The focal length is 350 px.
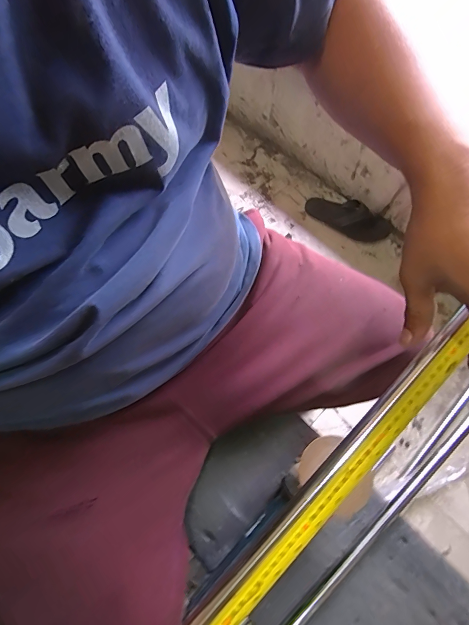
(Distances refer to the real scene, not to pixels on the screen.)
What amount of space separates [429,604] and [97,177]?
644 mm

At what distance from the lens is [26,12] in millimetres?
167

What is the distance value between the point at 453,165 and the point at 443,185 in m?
0.015

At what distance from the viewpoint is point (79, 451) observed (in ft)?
1.193

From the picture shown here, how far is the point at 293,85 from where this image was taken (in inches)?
44.49

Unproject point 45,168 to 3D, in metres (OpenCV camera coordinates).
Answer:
(-0.117, -0.089, 0.218)

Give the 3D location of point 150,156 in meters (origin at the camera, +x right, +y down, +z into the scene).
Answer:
(-0.059, -0.109, 0.248)

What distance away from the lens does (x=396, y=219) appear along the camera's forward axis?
1155 mm

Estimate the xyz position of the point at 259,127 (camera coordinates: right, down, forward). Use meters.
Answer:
(0.097, -0.705, 1.342)

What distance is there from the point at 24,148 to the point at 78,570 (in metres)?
0.359

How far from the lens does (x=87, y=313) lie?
252mm

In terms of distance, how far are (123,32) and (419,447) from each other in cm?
102.1

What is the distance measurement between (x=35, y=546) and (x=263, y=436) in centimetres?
33.7

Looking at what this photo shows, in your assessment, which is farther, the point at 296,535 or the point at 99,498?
the point at 99,498

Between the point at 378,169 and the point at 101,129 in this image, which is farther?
the point at 378,169

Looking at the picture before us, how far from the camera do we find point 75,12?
17.4 cm

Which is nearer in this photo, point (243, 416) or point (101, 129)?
point (101, 129)

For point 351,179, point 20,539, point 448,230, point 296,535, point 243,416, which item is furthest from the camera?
point 351,179

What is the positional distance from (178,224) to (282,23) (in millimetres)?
197

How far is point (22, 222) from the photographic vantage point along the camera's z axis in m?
0.229

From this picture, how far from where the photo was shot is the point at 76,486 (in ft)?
1.153

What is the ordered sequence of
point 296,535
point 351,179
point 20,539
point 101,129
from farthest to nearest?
point 351,179
point 20,539
point 296,535
point 101,129

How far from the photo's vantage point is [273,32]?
12.16 inches
